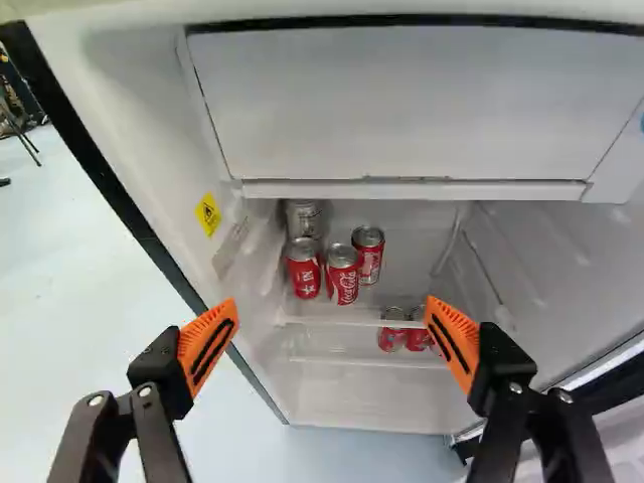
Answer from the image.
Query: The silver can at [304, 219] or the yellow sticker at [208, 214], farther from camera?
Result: the silver can
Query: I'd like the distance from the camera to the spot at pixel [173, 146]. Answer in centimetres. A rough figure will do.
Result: 17 centimetres
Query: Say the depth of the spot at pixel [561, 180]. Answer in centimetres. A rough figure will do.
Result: 22 centimetres
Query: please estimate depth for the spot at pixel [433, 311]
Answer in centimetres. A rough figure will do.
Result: 17 centimetres
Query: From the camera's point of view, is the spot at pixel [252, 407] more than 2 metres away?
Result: no
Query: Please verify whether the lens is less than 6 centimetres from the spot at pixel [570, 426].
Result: no
